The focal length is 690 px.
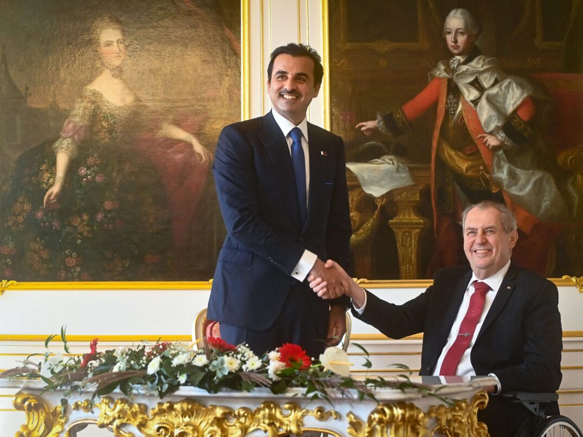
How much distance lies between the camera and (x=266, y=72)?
196 inches

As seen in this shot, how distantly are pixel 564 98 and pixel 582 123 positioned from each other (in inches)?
8.6

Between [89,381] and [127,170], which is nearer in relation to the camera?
[89,381]

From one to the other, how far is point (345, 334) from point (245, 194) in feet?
3.96

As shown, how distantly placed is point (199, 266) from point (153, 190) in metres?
0.63

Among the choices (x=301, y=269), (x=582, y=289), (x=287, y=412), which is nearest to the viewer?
(x=287, y=412)

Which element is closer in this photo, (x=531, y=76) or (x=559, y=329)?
(x=559, y=329)

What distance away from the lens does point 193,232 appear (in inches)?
190

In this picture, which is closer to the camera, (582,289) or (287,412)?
(287,412)

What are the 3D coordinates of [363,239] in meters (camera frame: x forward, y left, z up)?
(4.79, -0.50, -0.15)

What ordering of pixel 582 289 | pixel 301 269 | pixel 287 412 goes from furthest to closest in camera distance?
pixel 582 289
pixel 301 269
pixel 287 412

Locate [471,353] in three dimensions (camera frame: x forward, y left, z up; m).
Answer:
(3.06, -0.80, -0.60)

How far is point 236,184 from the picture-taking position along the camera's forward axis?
2.80m

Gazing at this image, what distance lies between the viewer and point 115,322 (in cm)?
478

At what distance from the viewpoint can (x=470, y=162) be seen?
4837 millimetres

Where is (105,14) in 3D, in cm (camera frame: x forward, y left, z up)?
(497, 135, 149)

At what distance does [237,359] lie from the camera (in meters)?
2.13

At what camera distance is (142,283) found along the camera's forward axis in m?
4.78

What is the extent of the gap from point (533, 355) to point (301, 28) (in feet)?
9.65

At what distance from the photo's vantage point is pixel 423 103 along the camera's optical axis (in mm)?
4868

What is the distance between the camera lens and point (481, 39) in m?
4.92

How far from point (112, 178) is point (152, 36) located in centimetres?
107

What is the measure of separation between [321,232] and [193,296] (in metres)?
2.14
